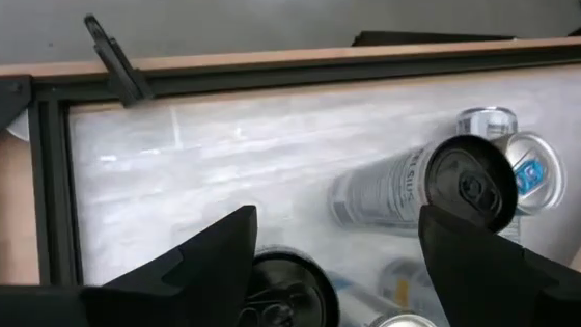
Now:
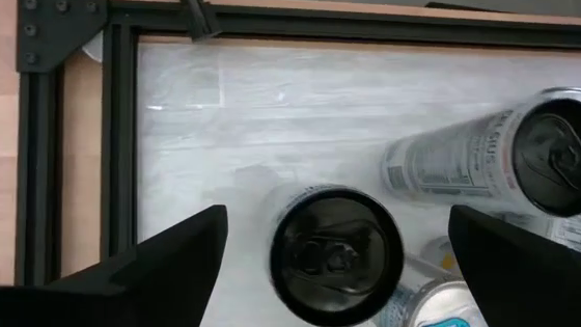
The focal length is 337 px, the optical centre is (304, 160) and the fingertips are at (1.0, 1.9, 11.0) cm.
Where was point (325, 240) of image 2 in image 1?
[261, 304]
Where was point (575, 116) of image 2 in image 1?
[476, 149]
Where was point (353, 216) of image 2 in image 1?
[285, 277]
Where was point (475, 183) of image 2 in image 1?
[403, 217]
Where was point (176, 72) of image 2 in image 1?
[115, 136]
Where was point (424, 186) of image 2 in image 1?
[365, 220]
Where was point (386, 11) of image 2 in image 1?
[310, 57]
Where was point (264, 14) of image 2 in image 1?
[195, 73]
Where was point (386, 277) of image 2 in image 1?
out of view
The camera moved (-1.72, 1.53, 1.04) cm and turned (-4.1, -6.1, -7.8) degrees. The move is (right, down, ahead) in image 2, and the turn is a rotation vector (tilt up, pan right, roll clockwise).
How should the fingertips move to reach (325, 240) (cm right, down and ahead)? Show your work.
Match in image 1: (261, 304)
Lens distortion: small
Without the rotation = (261, 304) rotated by (4.1, 6.1, 7.8) degrees = (281, 271)
Disparity in x = 281 − 325 = -44 px
Pixels from centre = 281 − 304 = -23 px
Depth = (focal length × move right − pixels from centre × move ahead) / disparity = (337 × (-1.72) − (-23) × 1.04) / (-44) = (-579.64 − (-23.92)) / (-44) = -555.72 / (-44) = 12.6 cm
Right of the camera = (x − centre x) × depth / focal length = (325 − 304) × 12.6 / 337 = 0.8 cm
Down from the camera = (y − centre y) × depth / focal length = (240 − 160) × 12.6 / 337 = 3.0 cm
From the fingertips = (right, down, depth) − fingertips = (0.8, 3.0, 12.6) − (1.0, 1.9, 11.0) = (-0.2, 1.1, 1.6) cm
Would closing now pinch that exact spot? maybe
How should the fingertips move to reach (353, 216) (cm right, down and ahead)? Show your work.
Match in image 1: (285, 277)
Lens distortion: small
Without the rotation = (285, 277) rotated by (4.1, 6.1, 7.8) degrees = (307, 249)
Disparity in x = 307 − 353 = -46 px
Pixels from centre = 307 − 304 = 3 px
Depth = (focal length × move right − pixels from centre × move ahead) / disparity = (337 × (-1.72) − 3 × 1.04) / (-46) = (-579.64 − 3.12) / (-46) = -582.76 / (-46) = 12.7 cm
Right of the camera = (x − centre x) × depth / focal length = (353 − 304) × 12.7 / 337 = 1.8 cm
Down from the camera = (y − centre y) × depth / focal length = (216 − 160) × 12.7 / 337 = 2.1 cm
From the fingertips = (right, down, depth) − fingertips = (1.8, 2.1, 12.7) − (1.0, 1.9, 11.0) = (0.8, 0.2, 1.7) cm
Would closing now pinch that exact spot? no
